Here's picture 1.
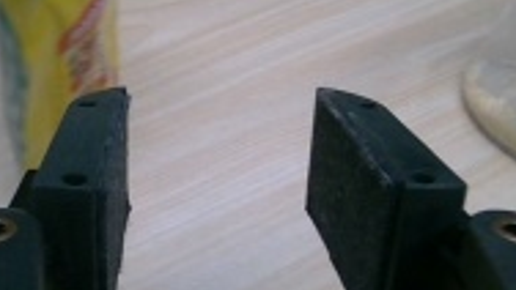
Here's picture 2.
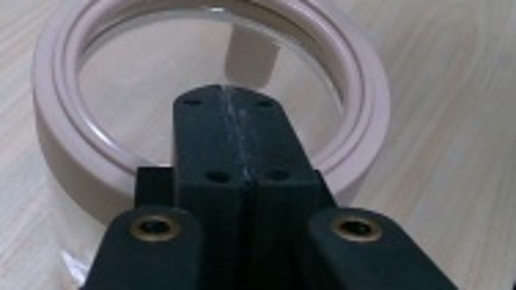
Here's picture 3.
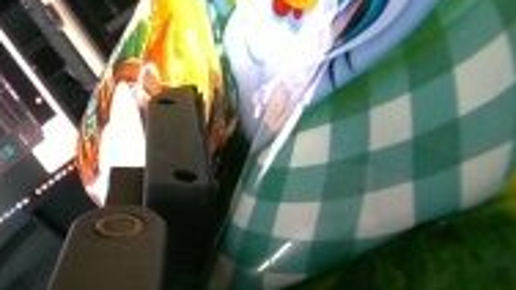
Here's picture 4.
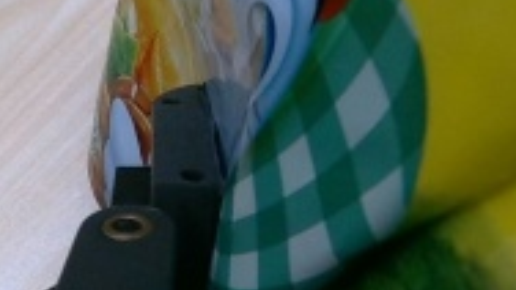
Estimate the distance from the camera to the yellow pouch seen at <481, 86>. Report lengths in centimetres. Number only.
5.2

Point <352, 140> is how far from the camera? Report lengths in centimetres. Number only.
6.1

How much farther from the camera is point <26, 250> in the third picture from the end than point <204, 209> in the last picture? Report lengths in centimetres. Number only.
11.2

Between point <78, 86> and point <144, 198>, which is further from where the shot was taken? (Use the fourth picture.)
point <78, 86>

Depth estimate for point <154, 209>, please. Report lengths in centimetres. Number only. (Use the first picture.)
21.7

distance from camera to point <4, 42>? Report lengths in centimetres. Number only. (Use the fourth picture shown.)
19.7

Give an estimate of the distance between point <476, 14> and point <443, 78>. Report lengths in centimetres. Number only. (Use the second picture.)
5.7

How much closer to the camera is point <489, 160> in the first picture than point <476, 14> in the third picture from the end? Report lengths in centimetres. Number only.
6.0

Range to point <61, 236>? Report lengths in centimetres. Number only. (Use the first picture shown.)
7.6

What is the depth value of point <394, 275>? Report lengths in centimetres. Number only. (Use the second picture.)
6.9

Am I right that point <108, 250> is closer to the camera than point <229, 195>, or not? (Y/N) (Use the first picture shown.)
Y

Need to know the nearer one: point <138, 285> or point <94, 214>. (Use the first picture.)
point <94, 214>

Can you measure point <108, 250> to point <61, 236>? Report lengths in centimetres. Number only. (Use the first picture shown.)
0.7

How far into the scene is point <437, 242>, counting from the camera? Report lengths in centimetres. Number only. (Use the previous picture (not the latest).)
6.7

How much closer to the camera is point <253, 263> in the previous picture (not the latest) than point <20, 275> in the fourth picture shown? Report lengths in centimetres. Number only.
8.6

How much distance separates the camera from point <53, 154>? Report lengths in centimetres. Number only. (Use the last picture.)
17.7

